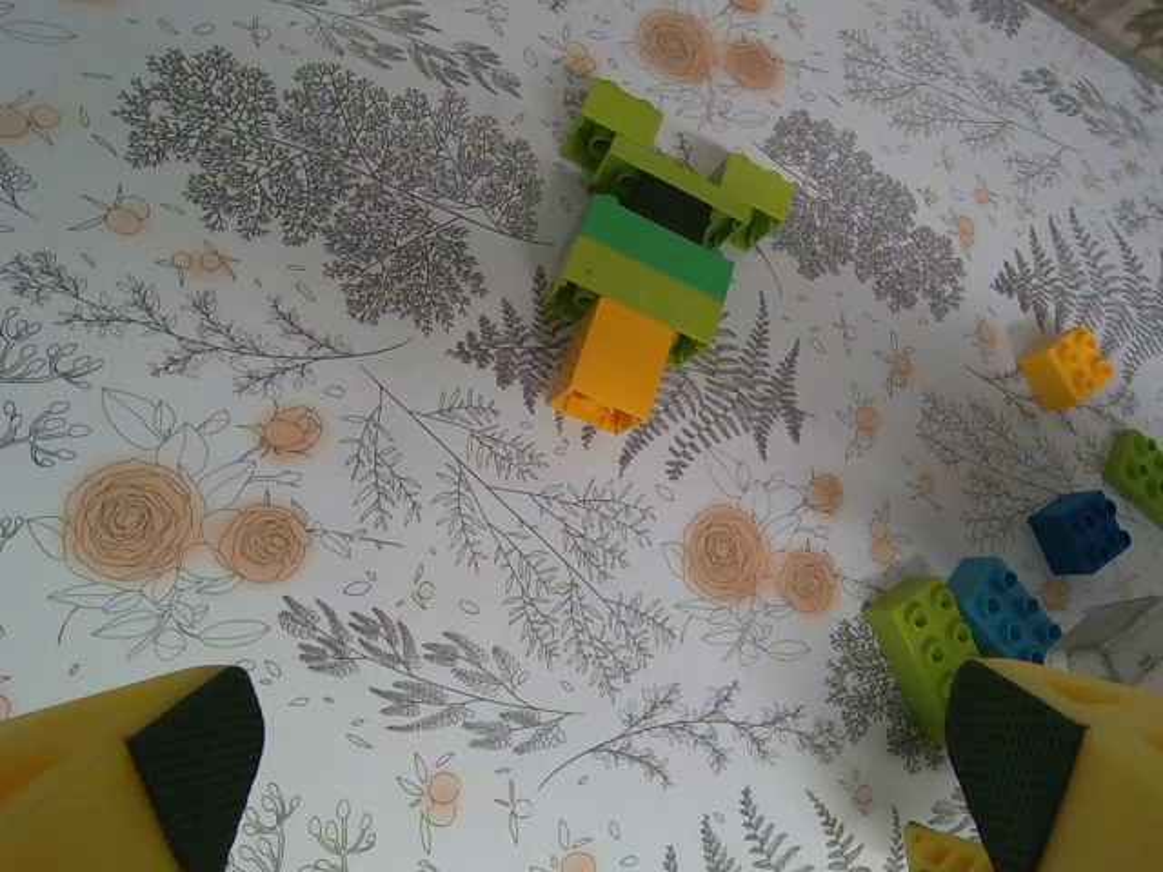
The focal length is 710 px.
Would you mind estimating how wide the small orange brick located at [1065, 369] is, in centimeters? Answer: It measures about 3.6cm.
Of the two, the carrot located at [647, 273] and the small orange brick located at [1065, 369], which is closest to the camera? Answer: The nearer one is the carrot.
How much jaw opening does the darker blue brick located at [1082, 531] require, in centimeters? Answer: Just about 3.7cm.
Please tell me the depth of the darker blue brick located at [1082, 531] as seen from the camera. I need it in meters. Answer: Estimated at 0.330m.
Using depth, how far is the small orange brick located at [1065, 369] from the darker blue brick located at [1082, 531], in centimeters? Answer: Best guess: 8.1cm.
